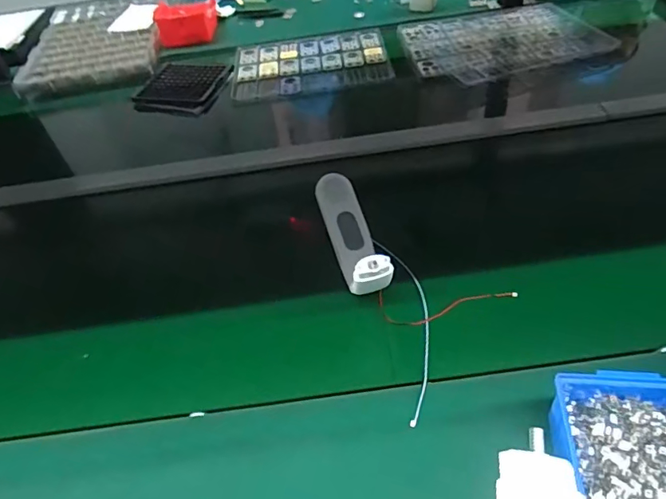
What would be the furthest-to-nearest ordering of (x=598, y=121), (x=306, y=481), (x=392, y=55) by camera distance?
(x=392, y=55) > (x=598, y=121) > (x=306, y=481)

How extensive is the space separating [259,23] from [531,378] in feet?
3.527

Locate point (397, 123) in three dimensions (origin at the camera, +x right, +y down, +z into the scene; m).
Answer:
(0.131, -0.257, 1.008)

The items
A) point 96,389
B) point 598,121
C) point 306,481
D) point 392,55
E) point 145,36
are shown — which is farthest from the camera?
point 145,36

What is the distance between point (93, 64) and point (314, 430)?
3.339ft

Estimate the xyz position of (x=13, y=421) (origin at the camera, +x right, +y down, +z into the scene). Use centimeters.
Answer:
(-44.0, 23.6, 68.5)

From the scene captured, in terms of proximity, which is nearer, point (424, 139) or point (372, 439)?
point (372, 439)

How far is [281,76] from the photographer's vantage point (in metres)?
1.041

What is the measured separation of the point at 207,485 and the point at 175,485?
1.20 inches

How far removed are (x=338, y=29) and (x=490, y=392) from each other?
37.86 inches

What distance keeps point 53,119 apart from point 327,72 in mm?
740

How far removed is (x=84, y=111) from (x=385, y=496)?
1.235 metres

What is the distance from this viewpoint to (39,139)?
1182mm

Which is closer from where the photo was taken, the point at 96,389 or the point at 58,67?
the point at 96,389

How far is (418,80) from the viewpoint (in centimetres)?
97.4

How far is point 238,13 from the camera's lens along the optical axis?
1.304 m

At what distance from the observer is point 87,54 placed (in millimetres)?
1168

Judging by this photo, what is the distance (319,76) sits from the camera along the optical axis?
102.1cm

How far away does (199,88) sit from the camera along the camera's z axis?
3.470 feet

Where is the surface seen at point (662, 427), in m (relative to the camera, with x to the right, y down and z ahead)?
(0.272, 0.147, 0.409)

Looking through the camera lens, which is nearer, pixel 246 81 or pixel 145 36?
pixel 246 81

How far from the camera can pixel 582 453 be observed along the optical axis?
412mm

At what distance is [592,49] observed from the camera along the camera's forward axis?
94.6 cm
